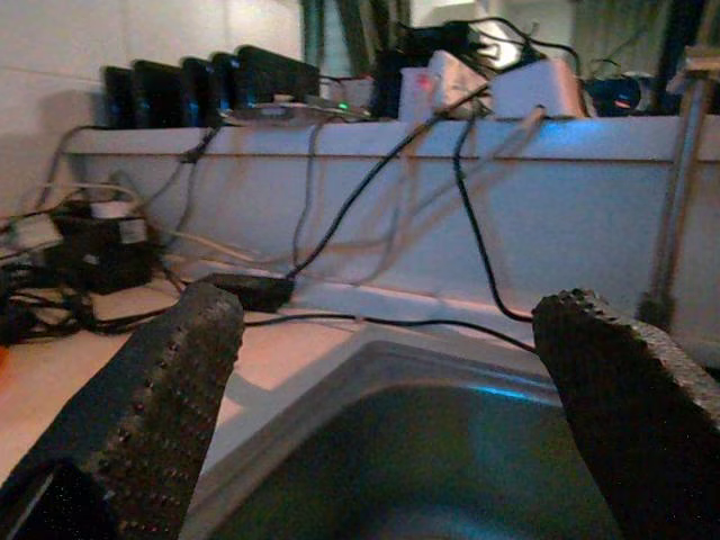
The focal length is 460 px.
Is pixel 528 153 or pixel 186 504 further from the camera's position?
pixel 528 153

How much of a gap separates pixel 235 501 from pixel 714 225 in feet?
1.40

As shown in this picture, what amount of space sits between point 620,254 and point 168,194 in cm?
61.0

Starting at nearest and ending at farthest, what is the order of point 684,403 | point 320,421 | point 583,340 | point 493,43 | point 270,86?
point 684,403 < point 583,340 < point 320,421 < point 493,43 < point 270,86

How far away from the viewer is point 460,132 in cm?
43.4

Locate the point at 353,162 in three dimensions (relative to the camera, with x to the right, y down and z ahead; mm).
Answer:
(-9, -118, 507)

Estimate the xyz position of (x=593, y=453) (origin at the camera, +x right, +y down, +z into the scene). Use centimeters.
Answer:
(4.2, 3.4, 8.1)

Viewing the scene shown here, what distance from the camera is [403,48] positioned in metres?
0.52

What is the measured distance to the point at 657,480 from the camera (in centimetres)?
6.7

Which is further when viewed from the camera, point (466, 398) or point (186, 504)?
point (466, 398)

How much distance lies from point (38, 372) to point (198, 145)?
32.5cm

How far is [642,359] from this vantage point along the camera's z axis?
2.77 inches

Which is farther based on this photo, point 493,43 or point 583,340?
point 493,43

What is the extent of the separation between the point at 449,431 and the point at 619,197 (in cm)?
25.9

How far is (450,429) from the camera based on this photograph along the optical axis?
0.41 metres

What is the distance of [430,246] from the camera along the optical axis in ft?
1.62

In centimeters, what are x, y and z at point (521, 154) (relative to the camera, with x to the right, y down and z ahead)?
(14.9, -10.5, 41.8)

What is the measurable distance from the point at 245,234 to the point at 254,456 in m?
0.36

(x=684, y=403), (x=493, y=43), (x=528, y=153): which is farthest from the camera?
(x=493, y=43)

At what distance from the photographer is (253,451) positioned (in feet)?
1.05

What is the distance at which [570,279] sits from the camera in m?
0.43

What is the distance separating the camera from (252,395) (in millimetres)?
393

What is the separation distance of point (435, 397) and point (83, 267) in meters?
0.53
